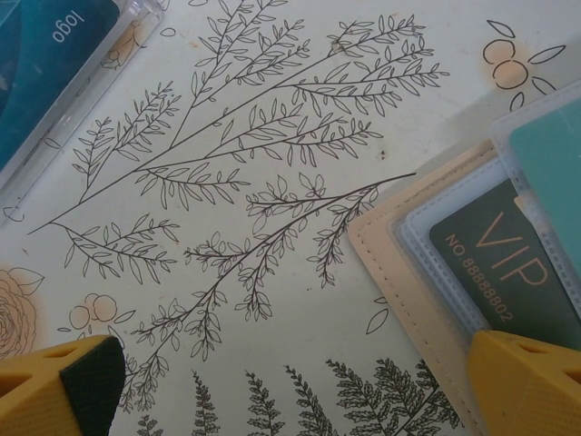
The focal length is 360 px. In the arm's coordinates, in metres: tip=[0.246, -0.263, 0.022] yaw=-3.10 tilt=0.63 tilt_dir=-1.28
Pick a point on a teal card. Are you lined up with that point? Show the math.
Teal card: at (554, 173)
Spot straight below the gripper: (303, 340)
Offset right in the image ≈ 0.067 m
Offset up in the image ≈ 0.043 m
Image right, in the arm's axes = (cos(yaw), sin(yaw)) = (cos(-3.10), sin(-3.10)) = (-0.999, -0.042)
Image up, in the arm's axes = (-sin(yaw), cos(yaw)) = (0.042, -0.999)
Move = offset right × image right + offset up × image up = 0.067 × (-0.999, -0.042) + 0.043 × (0.042, -0.999) = (-0.065, -0.046) m
New position = tip + move = (0.246, -0.263) + (-0.065, -0.046) = (0.181, -0.309) m
Length of the move = √((-0.065)² + (-0.046)²) = 0.080 m
Lined up (within 0.02 m)? 0.080 ≥ 0.02, so no
